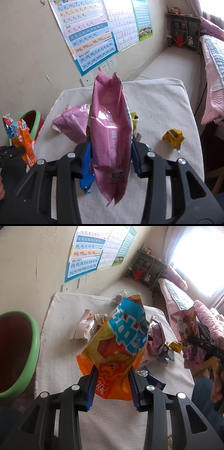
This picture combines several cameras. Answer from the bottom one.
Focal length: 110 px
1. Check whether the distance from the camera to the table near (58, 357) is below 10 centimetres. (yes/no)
no
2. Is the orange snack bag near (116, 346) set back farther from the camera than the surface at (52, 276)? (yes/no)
no
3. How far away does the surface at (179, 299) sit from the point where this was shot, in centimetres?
From the lens, the surface at (179, 299) is about 87 centimetres away.
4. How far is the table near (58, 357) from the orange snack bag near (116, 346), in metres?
The actual distance between the table near (58, 357) and the orange snack bag near (116, 346) is close to 0.18 metres.
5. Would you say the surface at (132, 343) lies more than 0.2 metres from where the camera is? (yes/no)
no
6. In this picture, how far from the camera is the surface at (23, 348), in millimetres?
Measured from the camera, the surface at (23, 348) is 258 millimetres away.
